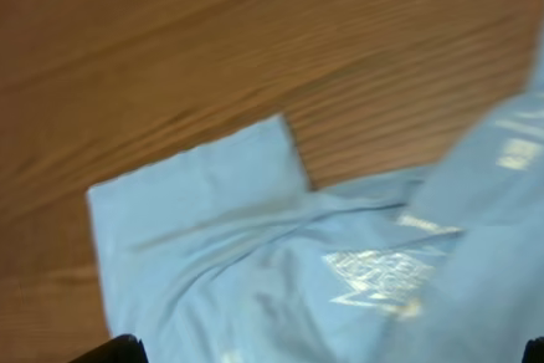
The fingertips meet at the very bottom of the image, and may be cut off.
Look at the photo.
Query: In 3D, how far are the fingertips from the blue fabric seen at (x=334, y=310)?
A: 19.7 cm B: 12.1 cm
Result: A: 19.7 cm
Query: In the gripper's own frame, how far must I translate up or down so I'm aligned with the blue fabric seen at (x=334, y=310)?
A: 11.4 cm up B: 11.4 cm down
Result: B: 11.4 cm down
